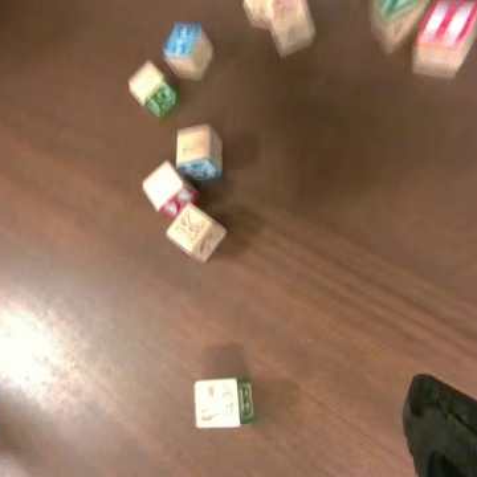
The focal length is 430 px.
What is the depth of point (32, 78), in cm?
54.8
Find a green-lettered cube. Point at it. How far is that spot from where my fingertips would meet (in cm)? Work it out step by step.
Where the fingertips would meet: at (196, 395), depth ≈ 9.5 cm
Green-lettered cube: at (223, 395), depth ≈ 28.4 cm
Forward = object depth - fingertip depth = 28.4 - 9.5 = 18.9 cm
Right of the fingertips ≈ 1.7 cm
Down from the fingertips ≈ 7.0 cm
Distance = √(forward² + right² + down²) = √(18.9² + 1.7² + 7.0²) = 20.2 cm
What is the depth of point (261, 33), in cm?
40.8
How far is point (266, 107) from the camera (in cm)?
37.8
